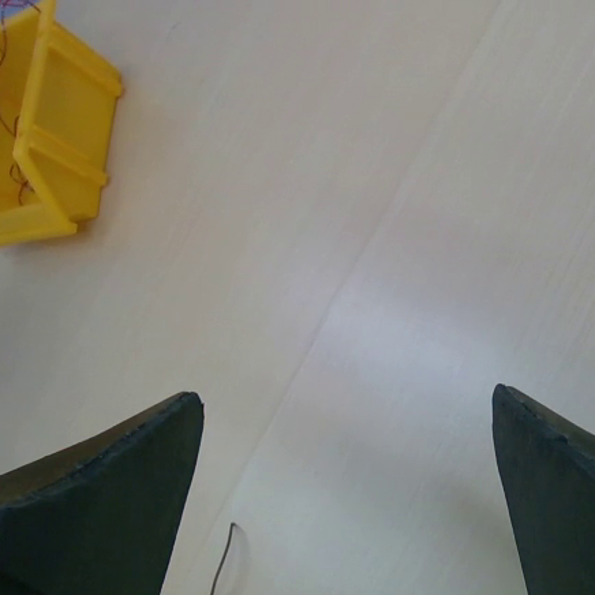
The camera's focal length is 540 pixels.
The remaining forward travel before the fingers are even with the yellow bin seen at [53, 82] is 330 mm.
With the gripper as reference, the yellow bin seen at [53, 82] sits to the left.
